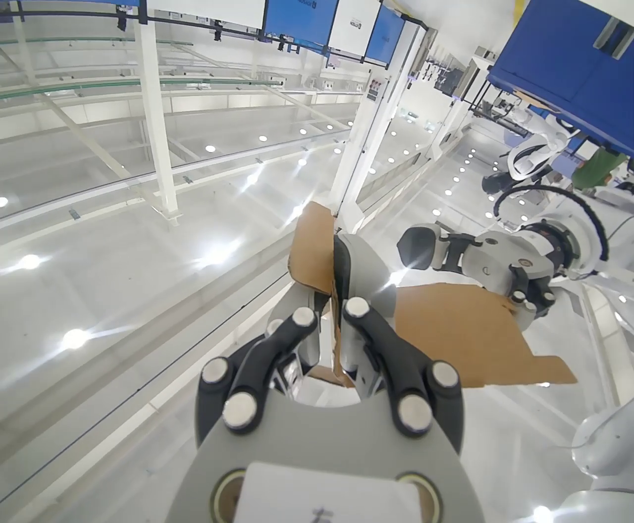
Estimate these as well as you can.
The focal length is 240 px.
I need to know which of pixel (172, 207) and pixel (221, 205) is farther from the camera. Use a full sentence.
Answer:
In terms of distance to the camera, between pixel (172, 207) and pixel (221, 205) the larger belongs to pixel (221, 205).
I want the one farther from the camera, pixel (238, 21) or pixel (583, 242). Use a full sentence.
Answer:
Of pixel (238, 21) and pixel (583, 242), the camera is farther from pixel (238, 21).
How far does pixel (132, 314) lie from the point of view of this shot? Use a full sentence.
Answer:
The distance from the camera to pixel (132, 314) comes out to 11.3 feet.
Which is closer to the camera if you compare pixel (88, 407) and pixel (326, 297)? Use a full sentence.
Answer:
Between pixel (326, 297) and pixel (88, 407), the nearer to the camera turns out to be pixel (326, 297).
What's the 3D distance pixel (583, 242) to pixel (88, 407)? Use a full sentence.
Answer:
The segment joining pixel (583, 242) and pixel (88, 407) has a length of 15.9 feet.
